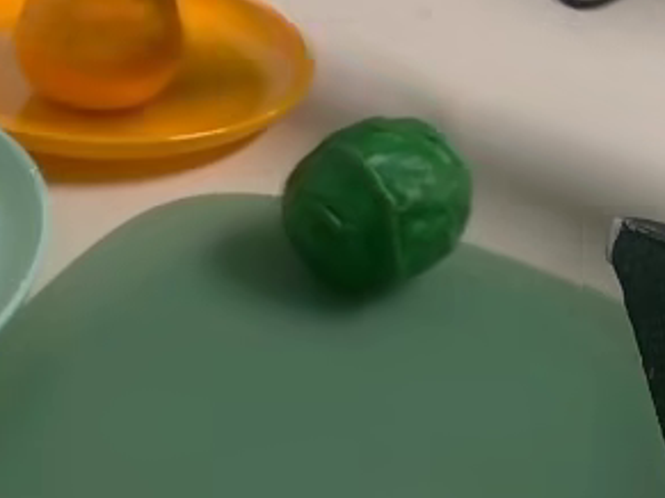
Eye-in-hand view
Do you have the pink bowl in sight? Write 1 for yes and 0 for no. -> 0
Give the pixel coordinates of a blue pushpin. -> I can't tell, because I don't see any blue pushpin.
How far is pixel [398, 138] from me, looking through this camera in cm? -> Approximately 29.1 centimeters
